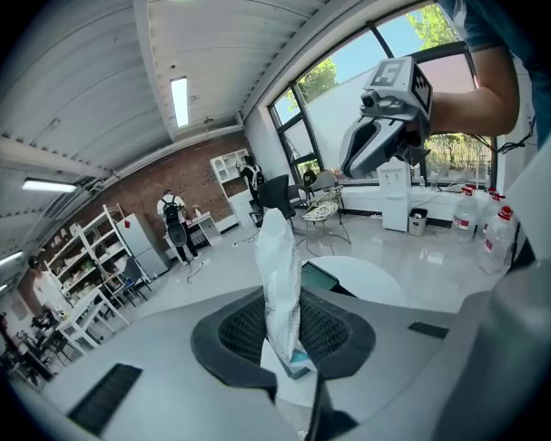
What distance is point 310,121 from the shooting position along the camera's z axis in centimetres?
215.3

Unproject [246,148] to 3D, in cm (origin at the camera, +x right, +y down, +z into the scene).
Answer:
(-82.5, -205.4, 359.0)

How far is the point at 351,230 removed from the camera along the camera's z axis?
1.689 metres

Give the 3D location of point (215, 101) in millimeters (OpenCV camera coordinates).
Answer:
(-1199, -2391, 2095)

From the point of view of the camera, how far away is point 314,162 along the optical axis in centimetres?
263.8

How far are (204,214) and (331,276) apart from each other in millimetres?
3308

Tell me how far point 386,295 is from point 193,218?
373.6 centimetres

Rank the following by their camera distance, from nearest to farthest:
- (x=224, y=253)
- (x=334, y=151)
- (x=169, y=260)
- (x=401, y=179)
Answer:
1. (x=401, y=179)
2. (x=334, y=151)
3. (x=224, y=253)
4. (x=169, y=260)

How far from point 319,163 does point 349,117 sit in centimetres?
97.8

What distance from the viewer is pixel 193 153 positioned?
294.6 cm

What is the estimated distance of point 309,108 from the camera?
79.30 inches

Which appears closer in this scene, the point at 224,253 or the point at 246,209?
the point at 224,253

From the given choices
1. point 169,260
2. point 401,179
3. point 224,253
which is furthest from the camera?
point 169,260

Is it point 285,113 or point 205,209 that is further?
point 205,209

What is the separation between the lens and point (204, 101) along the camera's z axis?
1.930 m

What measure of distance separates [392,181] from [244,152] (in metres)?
3.397

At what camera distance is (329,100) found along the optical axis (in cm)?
165.9

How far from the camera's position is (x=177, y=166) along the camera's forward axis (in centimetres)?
280.5

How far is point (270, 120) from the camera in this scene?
2.771 m

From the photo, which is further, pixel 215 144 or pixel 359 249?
pixel 215 144

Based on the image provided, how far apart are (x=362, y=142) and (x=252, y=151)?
408.5cm

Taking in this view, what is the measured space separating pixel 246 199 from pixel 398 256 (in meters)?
3.260

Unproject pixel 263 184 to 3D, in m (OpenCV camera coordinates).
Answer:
(-0.129, -0.391, 1.459)
